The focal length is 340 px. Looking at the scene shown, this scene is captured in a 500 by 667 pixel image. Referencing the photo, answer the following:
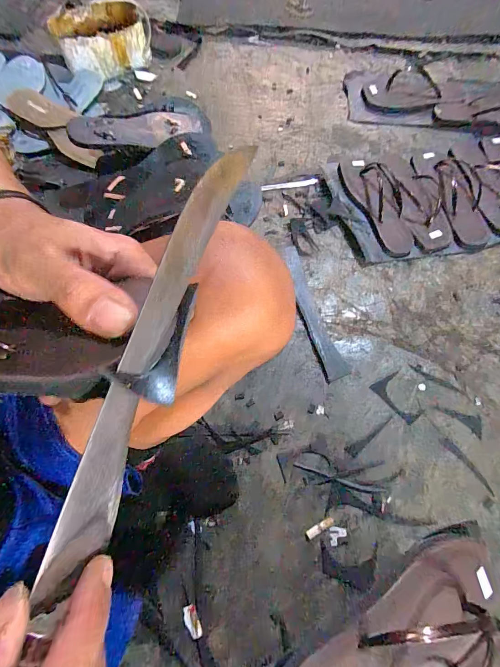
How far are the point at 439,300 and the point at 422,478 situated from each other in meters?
0.305

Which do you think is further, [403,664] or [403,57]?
[403,57]

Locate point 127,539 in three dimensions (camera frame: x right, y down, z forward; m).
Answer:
(-0.166, 0.277, 0.458)

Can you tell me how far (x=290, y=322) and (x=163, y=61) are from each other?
0.905m

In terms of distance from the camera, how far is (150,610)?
0.433 metres

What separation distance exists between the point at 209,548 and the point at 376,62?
1.088m

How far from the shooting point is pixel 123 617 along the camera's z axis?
426 millimetres

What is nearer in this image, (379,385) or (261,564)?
(261,564)

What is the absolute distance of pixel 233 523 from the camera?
47.0 centimetres

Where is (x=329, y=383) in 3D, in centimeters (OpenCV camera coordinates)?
(12.5, 7.9, 53.4)

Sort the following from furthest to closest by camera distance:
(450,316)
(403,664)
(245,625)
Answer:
(450,316) → (245,625) → (403,664)

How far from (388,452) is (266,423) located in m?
0.182

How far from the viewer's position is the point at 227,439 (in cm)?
50.4

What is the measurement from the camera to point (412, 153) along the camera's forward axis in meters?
0.714

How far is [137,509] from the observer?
46.9cm

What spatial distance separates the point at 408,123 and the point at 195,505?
34.48 inches

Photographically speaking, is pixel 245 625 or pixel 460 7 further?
pixel 460 7

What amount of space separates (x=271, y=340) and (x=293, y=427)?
30.6 cm

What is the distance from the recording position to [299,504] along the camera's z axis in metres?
0.473

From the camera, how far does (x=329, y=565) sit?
43.8 centimetres

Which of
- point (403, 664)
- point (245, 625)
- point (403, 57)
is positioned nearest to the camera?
point (403, 664)

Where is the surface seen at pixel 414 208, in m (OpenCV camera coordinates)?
(0.315, -0.241, 0.653)

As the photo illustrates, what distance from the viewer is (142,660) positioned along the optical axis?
0.405 metres
